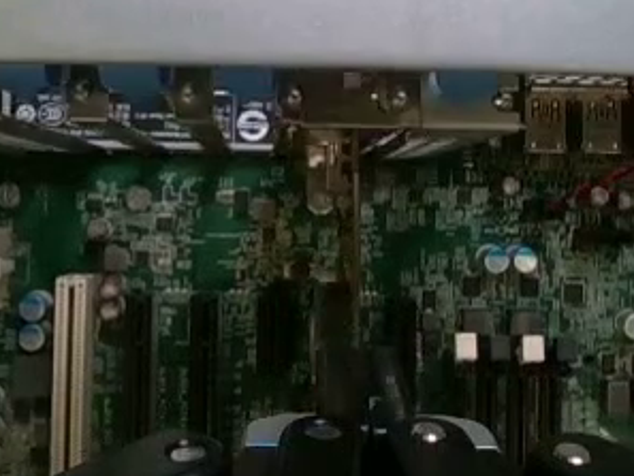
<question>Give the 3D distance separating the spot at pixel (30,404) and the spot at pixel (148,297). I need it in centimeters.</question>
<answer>5.1cm</answer>
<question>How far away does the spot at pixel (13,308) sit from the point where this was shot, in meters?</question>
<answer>0.268m</answer>
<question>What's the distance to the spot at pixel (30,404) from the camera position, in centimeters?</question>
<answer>26.8cm</answer>
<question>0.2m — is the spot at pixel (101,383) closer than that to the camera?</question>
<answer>no</answer>
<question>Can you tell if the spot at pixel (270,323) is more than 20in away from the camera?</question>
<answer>no</answer>
